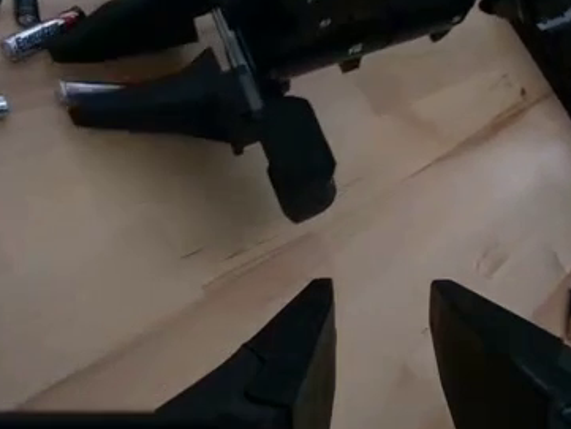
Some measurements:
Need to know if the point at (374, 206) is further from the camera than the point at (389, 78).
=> no
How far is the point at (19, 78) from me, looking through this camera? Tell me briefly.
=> Approximately 0.246 metres.
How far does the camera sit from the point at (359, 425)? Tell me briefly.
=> Somewhere near 0.263 metres.
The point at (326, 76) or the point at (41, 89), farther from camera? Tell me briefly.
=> I'd go with the point at (326, 76).
